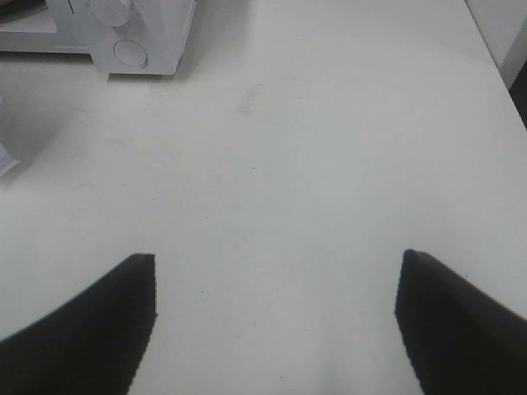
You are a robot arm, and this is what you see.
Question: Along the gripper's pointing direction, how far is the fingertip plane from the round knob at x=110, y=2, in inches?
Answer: 14.0 inches

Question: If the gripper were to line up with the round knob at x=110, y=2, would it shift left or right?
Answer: left

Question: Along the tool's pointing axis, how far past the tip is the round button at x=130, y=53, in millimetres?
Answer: 407 millimetres

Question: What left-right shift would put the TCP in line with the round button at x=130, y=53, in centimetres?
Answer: left 15.6 centimetres

